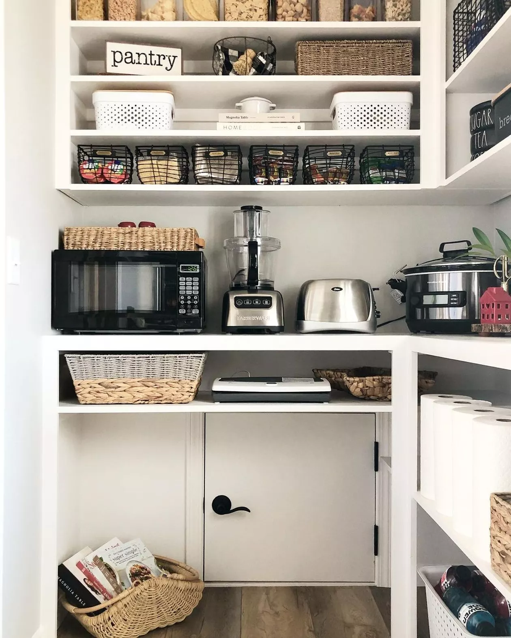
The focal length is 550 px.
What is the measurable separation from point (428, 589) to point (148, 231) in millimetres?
1360

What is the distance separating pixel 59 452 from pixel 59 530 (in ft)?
0.82

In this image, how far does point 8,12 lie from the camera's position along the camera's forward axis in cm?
138

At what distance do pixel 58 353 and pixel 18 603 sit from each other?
697mm

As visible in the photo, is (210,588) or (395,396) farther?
(210,588)

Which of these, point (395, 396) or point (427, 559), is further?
point (427, 559)

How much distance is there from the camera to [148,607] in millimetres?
1683

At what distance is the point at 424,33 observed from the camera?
71.0 inches

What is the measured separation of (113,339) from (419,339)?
0.92 m

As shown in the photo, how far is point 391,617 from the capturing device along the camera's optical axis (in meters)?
1.75

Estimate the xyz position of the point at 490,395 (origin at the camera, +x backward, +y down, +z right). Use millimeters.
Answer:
(-1985, 274, 844)

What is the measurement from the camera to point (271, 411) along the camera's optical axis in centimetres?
170

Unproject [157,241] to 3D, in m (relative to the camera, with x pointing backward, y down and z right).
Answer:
(-1.84, -0.26, -0.33)

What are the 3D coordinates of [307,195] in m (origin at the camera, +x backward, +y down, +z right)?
(-1.95, -0.44, 0.18)

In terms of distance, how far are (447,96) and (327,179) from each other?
1.49ft

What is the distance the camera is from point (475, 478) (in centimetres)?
113

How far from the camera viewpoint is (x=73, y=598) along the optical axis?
1731 millimetres

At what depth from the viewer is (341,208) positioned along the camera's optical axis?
2.16 meters

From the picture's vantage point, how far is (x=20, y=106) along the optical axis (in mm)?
1490

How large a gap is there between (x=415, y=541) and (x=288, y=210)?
125 centimetres

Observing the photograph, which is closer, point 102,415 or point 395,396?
point 395,396
